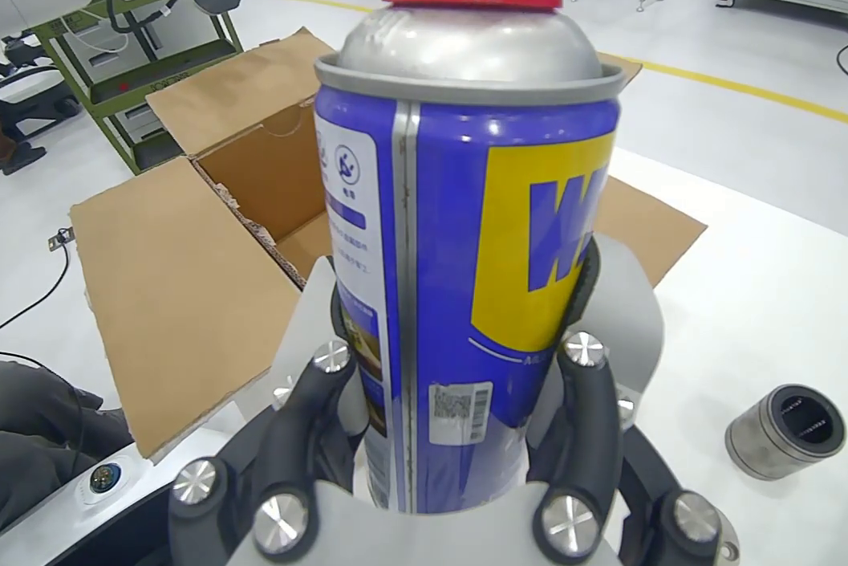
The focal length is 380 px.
the short grey cylinder at pixel [793, 426] max extent	8.2 cm
